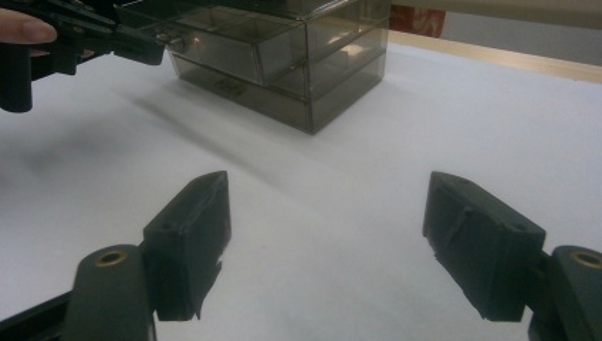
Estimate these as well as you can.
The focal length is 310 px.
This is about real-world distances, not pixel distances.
Q: Straight-line distance, the spot at 296,91 to the spot at 303,57? Round it. Spell it out.
A: Four centimetres.
Q: Estimate the camera's range to the spot at 382,93. Round it. Spell it out.
A: Thirty-four centimetres.
Q: how far behind the spot at 538,242, depth-wise, is the spot at 296,91? Round it. Spell it out.
A: Twenty-one centimetres.
Q: I'd like to know the distance between the spot at 274,233 and the spot at 538,242. Round it. Spell it out.
A: Seventeen centimetres.
Q: The spot at 168,77: less than 73 centimetres from camera? Write 1 for yes and 0 for no.
A: 1
